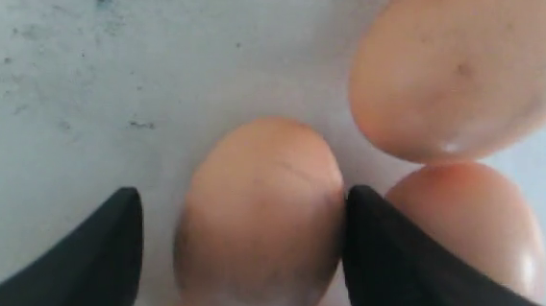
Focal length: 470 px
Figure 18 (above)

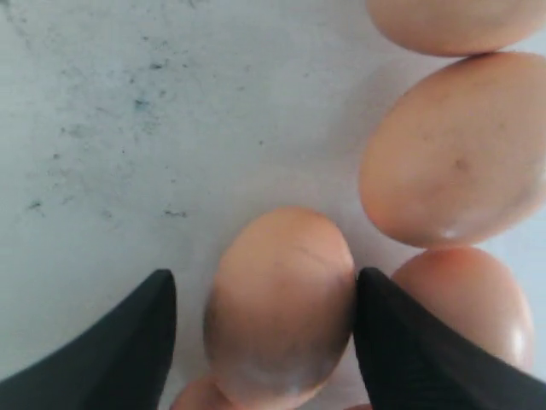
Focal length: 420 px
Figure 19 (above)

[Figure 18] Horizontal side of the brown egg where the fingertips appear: left
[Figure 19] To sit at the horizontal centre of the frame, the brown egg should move left.
